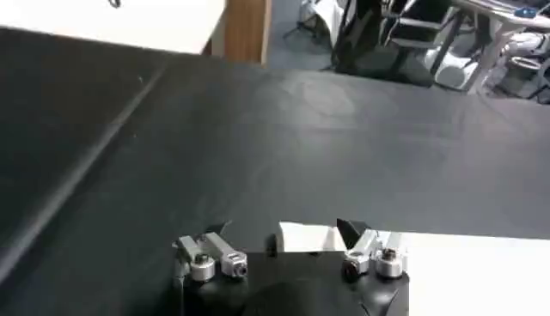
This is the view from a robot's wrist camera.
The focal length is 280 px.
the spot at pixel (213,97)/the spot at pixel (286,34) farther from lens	The spot at pixel (286,34).
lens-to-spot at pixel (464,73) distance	251.1 centimetres.
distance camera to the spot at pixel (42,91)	34.6 centimetres.
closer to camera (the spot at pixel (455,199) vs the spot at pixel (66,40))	The spot at pixel (455,199).
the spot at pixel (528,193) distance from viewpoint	32.4 centimetres.
